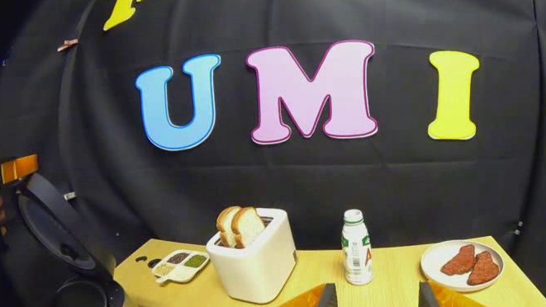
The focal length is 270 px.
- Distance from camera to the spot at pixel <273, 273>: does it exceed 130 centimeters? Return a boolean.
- false
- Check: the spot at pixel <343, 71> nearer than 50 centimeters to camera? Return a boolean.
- false
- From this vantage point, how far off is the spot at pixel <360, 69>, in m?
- Around 0.703 meters.
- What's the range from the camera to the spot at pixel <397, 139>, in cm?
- Around 70.9 centimeters.
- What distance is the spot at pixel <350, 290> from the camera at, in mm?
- Roughly 505 millimeters from the viewpoint.
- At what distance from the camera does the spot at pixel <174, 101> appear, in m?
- Roughly 0.829 meters from the viewpoint.
